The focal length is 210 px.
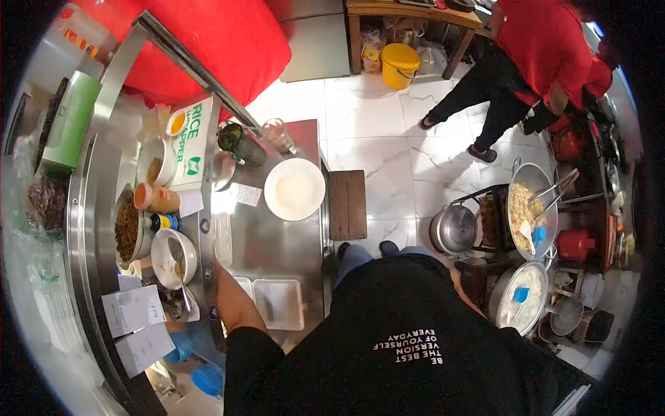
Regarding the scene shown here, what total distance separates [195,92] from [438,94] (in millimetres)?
1794

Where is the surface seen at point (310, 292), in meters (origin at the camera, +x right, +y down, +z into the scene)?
(-0.039, 0.276, 0.642)

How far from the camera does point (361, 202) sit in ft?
3.83

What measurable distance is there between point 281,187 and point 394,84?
4.482ft

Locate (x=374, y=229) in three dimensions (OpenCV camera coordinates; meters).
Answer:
(0.354, 0.168, 1.427)

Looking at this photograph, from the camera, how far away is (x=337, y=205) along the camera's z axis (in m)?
1.18

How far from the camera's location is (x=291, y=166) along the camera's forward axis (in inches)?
26.46

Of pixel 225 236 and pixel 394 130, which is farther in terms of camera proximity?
pixel 394 130

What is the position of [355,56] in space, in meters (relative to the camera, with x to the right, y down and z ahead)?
(0.246, -1.117, 1.308)

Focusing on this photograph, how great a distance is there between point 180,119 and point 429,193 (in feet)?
4.91

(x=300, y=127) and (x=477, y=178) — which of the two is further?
(x=477, y=178)

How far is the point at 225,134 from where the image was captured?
539 mm

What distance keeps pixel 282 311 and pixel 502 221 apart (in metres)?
1.12

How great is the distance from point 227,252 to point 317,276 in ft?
1.06

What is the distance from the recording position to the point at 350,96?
5.068 feet

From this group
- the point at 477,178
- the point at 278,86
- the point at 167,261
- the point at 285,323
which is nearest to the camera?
the point at 167,261

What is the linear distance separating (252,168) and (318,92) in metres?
1.21

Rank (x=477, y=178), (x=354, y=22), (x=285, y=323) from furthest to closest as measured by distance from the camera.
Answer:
1. (x=477, y=178)
2. (x=354, y=22)
3. (x=285, y=323)

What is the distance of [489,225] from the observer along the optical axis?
94.6 cm

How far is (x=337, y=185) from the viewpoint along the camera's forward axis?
1.18 m

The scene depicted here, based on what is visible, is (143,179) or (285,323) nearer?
(143,179)

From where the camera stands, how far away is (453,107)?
110.6cm

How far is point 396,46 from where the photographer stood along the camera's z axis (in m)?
1.23
